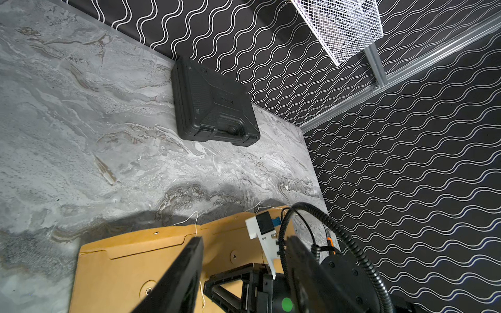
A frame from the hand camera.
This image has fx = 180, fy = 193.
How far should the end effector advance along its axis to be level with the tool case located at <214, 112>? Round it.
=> Roughly 34 cm
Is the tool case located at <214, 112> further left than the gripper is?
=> Yes
